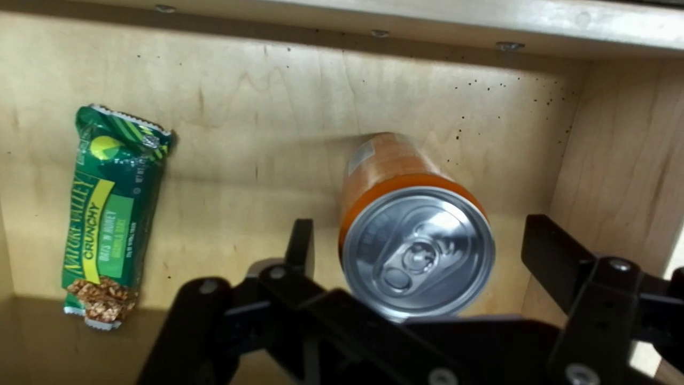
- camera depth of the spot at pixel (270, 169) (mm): 238
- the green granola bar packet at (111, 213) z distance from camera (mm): 222
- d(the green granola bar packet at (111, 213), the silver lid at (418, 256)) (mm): 178
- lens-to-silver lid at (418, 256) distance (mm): 143
